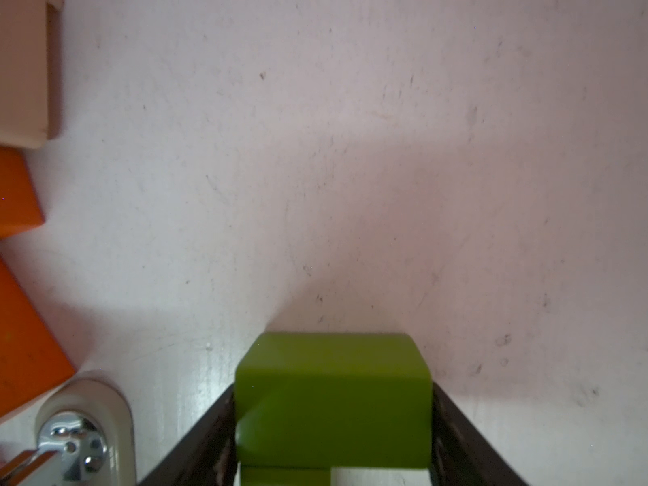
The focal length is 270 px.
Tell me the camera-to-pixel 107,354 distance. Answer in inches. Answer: 4.7 inches or so.
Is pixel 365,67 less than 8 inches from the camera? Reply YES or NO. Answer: YES
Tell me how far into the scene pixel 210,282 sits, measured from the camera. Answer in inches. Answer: Its depth is about 4.5 inches.
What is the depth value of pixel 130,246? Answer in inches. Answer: The depth is 4.5 inches.
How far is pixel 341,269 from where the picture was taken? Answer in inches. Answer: I'd estimate 4.3 inches.
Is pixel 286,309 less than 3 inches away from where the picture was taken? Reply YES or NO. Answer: NO
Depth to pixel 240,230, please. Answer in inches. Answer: Close to 4.4 inches.
